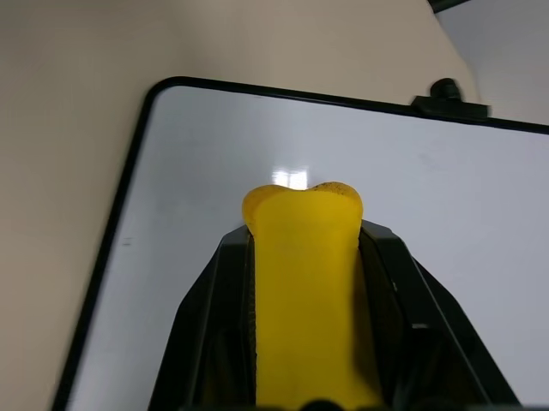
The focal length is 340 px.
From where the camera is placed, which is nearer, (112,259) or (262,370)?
(262,370)

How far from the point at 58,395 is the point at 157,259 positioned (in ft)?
0.143

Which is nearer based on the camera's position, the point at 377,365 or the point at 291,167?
the point at 377,365

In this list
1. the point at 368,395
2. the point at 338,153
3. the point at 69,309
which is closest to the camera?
the point at 368,395

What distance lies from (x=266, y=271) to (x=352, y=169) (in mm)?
61

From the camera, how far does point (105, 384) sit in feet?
0.296

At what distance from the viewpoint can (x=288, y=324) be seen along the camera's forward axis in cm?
7.5

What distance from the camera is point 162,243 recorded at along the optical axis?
10.6 centimetres

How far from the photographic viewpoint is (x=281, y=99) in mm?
135

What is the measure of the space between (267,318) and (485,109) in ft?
0.432

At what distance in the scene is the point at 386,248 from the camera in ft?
0.257

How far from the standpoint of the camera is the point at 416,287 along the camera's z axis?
0.068m

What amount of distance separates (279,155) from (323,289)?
0.060m

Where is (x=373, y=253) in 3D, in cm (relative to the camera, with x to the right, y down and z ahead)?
(2.4, 1.1, 7.9)

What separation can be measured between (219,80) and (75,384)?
11.4 cm

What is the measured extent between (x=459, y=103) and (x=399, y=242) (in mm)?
94

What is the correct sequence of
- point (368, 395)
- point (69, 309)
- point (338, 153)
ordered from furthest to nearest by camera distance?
1. point (338, 153)
2. point (69, 309)
3. point (368, 395)

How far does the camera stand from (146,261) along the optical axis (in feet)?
0.339

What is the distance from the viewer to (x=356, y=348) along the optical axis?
0.073 m

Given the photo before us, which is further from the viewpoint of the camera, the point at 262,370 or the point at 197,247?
the point at 197,247

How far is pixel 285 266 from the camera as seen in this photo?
0.081 m

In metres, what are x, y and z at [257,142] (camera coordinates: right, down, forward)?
(-0.005, -0.023, 0.125)

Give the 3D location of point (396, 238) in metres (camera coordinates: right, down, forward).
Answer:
(0.031, 0.008, 0.082)
